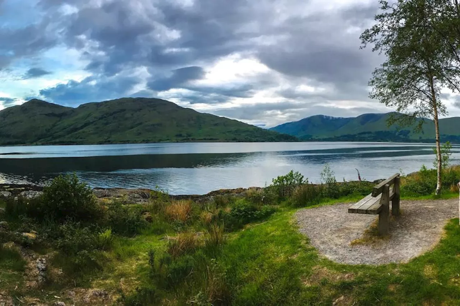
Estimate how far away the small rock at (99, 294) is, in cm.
681.6
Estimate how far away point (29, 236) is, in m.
8.227
